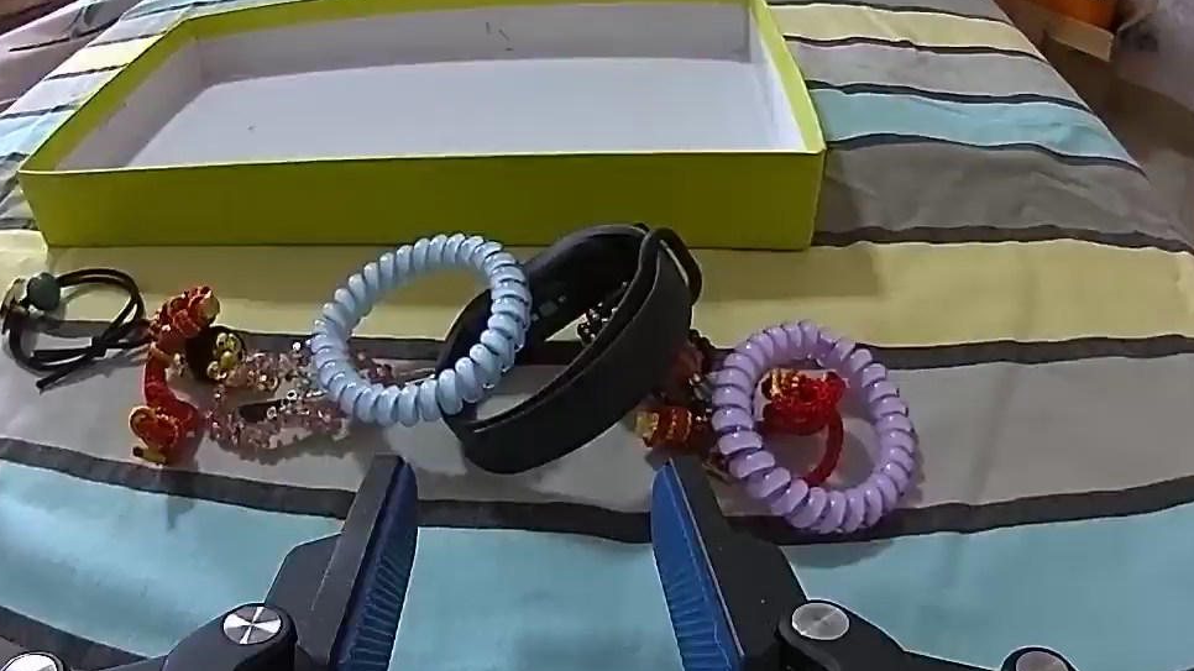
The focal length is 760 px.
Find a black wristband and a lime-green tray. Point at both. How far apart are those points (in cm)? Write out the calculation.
Black wristband: at (598, 276), depth ~ 18.5 cm
Lime-green tray: at (537, 108), depth ~ 29.4 cm
Offset in the image plane ~ 6.9 cm
Depth offset = 29.4 - 18.5 = 10.9 cm
Total distance = sqrt(offset in the image plane**2 + depth offset**2) = sqrt(6.9**2 + 10.9**2) = 12.9 cm
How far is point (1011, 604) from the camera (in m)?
0.13
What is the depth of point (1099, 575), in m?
0.13
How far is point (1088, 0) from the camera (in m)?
1.05
